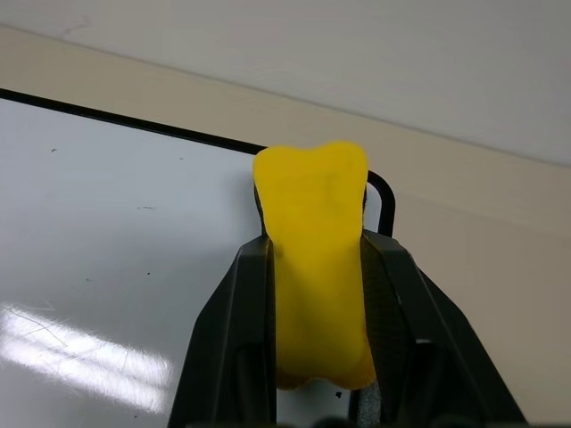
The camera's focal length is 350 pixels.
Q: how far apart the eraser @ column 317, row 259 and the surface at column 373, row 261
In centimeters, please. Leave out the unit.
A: 1.6
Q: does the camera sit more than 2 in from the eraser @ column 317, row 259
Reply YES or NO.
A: YES.
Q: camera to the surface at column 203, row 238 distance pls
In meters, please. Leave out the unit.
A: 0.123
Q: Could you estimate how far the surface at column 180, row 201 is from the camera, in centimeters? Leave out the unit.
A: 13.0
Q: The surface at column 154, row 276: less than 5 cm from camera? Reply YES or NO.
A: NO.
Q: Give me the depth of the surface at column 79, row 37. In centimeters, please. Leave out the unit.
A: 20.8
